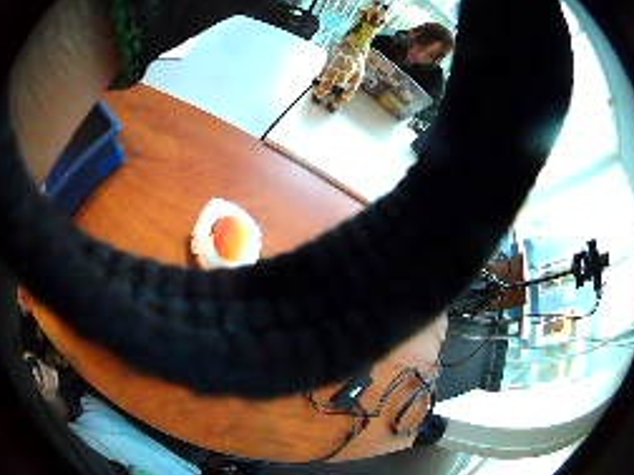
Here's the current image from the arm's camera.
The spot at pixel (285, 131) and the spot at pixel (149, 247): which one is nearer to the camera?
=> spot at pixel (149, 247)
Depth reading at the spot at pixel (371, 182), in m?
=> 0.483
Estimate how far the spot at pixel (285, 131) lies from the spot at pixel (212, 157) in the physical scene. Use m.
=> 0.187
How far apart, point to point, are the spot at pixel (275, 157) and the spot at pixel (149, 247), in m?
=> 0.311
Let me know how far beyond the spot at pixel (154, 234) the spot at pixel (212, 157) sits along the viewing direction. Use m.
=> 0.086
